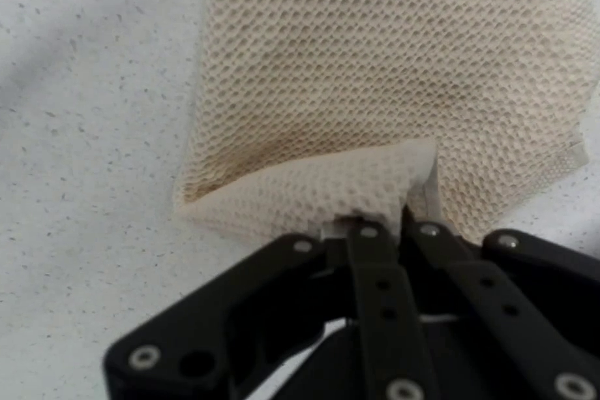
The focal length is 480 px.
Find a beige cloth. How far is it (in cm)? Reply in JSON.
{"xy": [390, 36], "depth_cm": 22.3}
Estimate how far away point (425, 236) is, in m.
0.127
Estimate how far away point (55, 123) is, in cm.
23.5
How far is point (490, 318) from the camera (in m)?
0.086
